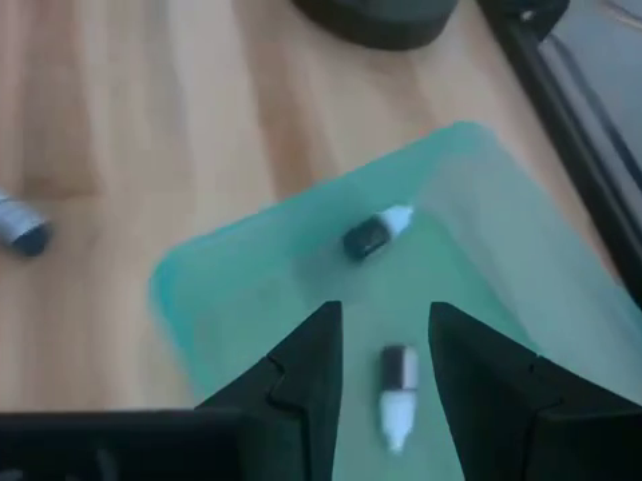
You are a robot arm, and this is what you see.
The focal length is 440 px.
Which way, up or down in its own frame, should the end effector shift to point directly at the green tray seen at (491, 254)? It's down in the gripper's frame.
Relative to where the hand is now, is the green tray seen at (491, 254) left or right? Easy: right.
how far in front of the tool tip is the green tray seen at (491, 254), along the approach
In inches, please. 6.3 in along the approach axis.
